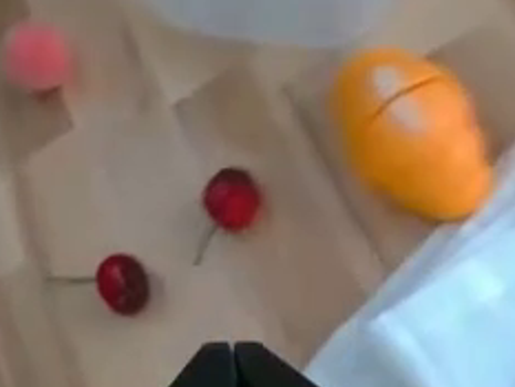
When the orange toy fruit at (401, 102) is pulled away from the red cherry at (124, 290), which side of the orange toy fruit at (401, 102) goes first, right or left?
right
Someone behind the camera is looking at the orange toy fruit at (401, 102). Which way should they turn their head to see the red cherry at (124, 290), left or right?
left
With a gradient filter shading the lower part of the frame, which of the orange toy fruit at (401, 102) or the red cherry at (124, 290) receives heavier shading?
the red cherry
